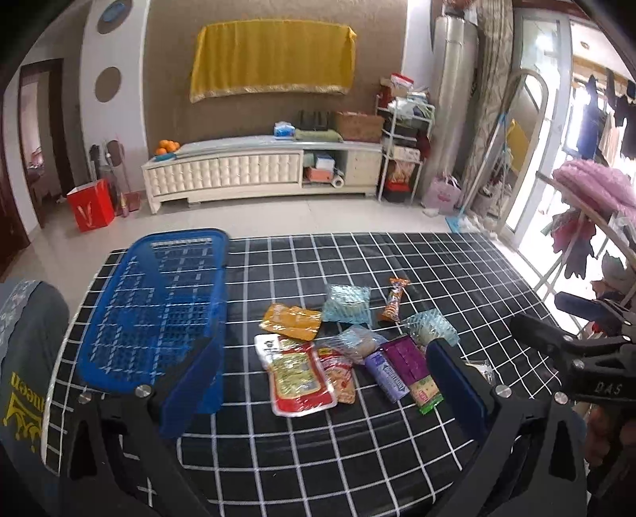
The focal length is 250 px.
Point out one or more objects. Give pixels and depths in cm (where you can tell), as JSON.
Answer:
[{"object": "red-rimmed pack", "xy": [297, 378], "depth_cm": 30.1}, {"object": "blue plastic basket", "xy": [159, 303], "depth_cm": 36.7}, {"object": "black checked table", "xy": [357, 450], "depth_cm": 23.4}, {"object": "red bag", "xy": [89, 205]}, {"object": "grey cushioned seat", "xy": [27, 358]}, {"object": "orange pouch", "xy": [291, 319], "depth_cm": 37.9}]

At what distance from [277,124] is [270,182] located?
0.438 metres

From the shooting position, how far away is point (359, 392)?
0.298 m

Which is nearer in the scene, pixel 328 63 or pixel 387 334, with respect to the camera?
pixel 387 334

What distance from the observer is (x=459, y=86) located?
1.223 meters

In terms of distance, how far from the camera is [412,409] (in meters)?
0.277

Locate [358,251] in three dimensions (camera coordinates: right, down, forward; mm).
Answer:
(80, -34, 540)

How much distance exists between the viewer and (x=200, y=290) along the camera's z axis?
0.410m

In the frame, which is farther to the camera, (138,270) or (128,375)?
(138,270)

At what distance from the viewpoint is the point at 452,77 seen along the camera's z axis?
1196 millimetres

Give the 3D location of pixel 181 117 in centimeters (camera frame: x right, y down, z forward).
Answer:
(-106.1, -112.7, 135.7)

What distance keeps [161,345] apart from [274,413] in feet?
0.687

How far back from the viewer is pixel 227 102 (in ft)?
4.549

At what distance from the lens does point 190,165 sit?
132.1cm

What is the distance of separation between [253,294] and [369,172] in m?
1.536

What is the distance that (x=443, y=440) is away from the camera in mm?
237

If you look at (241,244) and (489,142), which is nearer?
(241,244)

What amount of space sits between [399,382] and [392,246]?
35.3 cm
